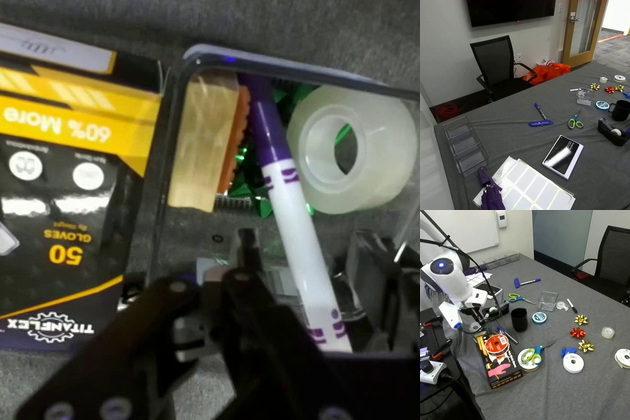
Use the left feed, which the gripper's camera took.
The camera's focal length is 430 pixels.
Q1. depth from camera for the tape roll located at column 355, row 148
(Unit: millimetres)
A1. approximately 176mm

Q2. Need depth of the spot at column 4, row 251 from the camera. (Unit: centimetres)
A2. approximately 17.3cm

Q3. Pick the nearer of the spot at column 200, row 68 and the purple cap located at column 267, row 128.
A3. the spot at column 200, row 68

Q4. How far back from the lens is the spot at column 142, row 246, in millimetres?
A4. approximately 254mm

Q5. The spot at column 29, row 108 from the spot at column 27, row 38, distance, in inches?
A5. approximately 1.5in

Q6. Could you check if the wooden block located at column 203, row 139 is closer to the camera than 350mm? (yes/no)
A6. yes

